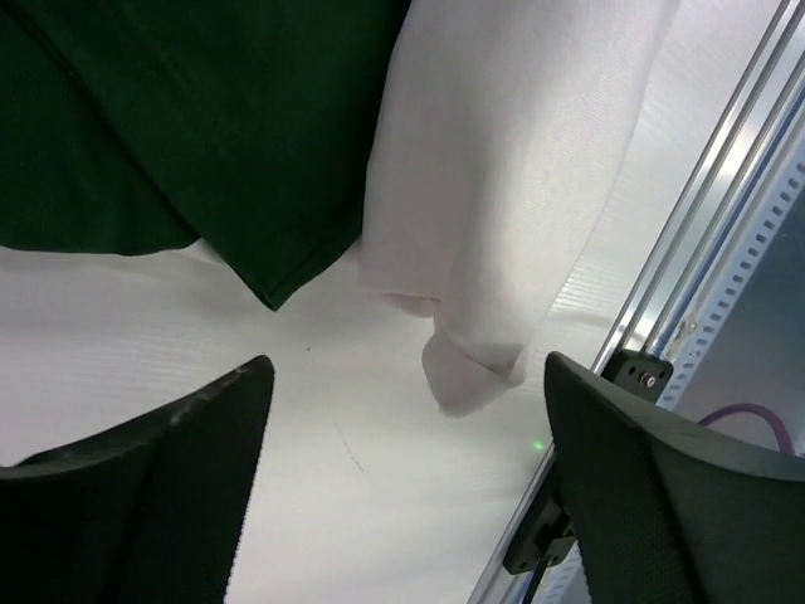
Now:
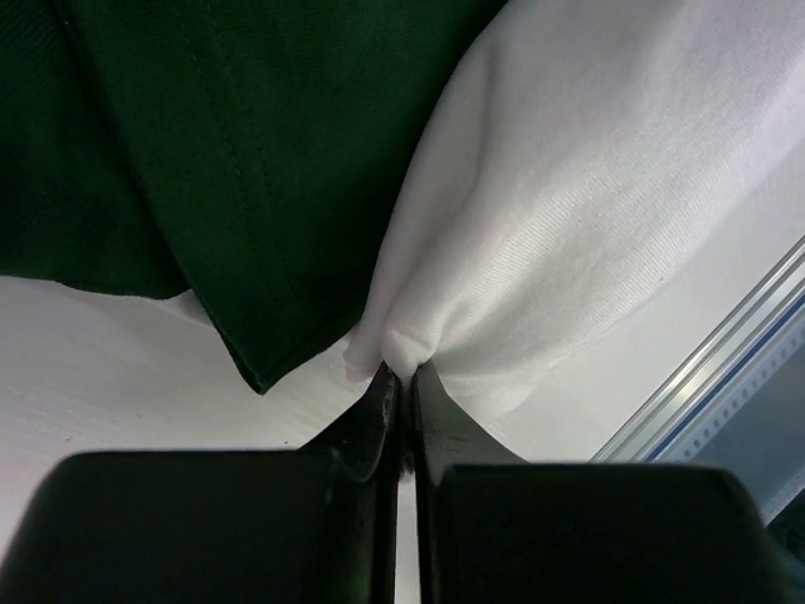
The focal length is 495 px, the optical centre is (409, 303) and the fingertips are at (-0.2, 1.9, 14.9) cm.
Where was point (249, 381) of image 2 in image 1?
[263, 301]
